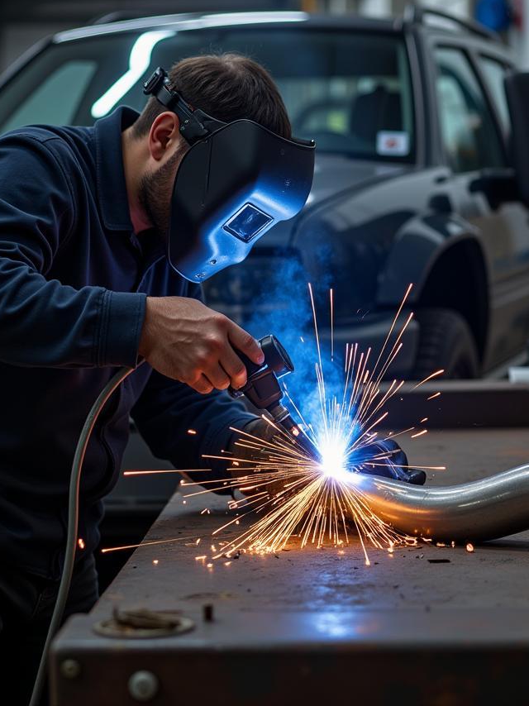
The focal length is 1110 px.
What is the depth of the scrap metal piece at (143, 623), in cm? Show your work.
Opposite edges: (93, 625), (194, 627)
Real span ≈ 11.3 cm
Apparent span = sqrt((194 - 93)^2 + (627 - 625)^2) = 101 px
Depth = focal length * real span / apparent span = 1110 * 11.3 / 101 = 124.2 cm
